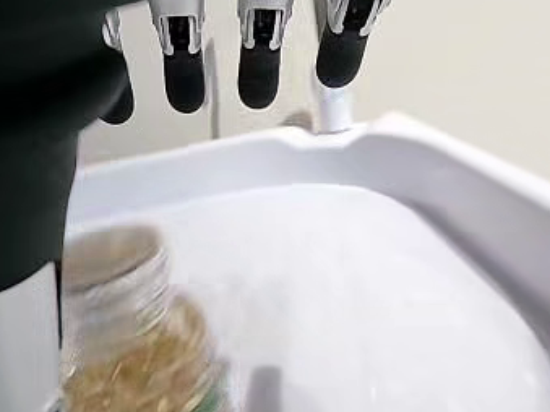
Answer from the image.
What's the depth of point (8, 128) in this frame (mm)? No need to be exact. 48
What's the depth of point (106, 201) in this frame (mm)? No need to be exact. 462
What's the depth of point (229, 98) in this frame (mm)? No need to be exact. 618
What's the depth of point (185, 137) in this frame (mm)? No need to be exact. 633
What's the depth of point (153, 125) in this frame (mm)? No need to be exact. 626
